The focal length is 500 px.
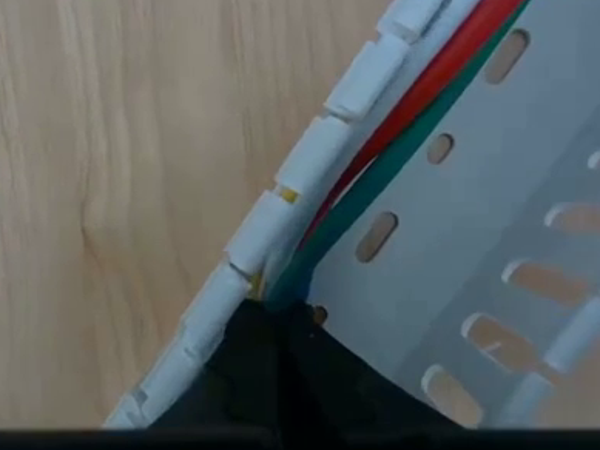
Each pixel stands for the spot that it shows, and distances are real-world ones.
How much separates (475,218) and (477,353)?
0.031 metres

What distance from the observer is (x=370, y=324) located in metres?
0.123

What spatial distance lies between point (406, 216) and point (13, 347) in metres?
0.104

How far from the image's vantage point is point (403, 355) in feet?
0.406

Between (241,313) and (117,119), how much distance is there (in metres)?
0.057

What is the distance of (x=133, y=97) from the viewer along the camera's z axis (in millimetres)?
117

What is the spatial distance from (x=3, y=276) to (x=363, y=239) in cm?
9.0

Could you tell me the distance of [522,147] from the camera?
12.1cm

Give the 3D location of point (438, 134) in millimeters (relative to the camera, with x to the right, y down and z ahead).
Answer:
(31, -21, 120)

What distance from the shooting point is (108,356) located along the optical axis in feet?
0.395

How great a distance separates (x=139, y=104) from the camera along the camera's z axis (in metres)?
0.117

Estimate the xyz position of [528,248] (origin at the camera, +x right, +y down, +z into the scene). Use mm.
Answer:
(51, 6, 120)

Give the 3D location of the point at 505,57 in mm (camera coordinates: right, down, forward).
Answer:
(46, -38, 120)

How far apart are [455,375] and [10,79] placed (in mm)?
129

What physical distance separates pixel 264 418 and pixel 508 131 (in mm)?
91

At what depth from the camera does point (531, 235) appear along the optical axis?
0.120 metres

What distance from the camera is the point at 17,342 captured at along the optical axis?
119mm

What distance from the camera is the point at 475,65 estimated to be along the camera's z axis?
118 millimetres
